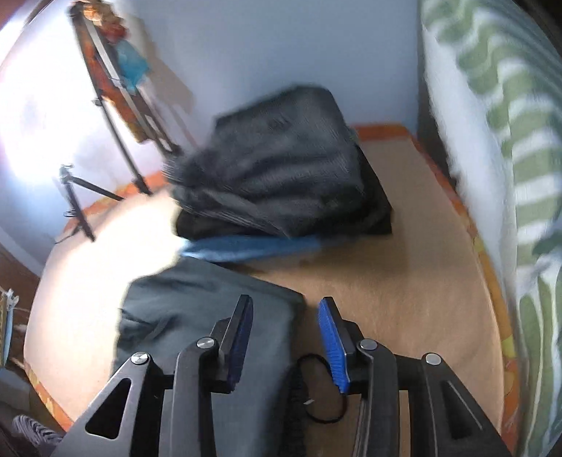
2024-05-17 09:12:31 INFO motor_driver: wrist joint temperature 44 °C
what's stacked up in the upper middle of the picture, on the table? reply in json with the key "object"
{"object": "folded dark clothes"}

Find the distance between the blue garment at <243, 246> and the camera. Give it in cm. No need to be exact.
21 centimeters

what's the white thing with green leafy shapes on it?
it looks like a piece of fabric, maybe a curtain, with a green leaf pattern.

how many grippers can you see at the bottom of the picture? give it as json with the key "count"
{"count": 2}

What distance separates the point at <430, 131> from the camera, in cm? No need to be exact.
30 centimeters

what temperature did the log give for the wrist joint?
the log gave the wrist joint temperature as 44 °c.

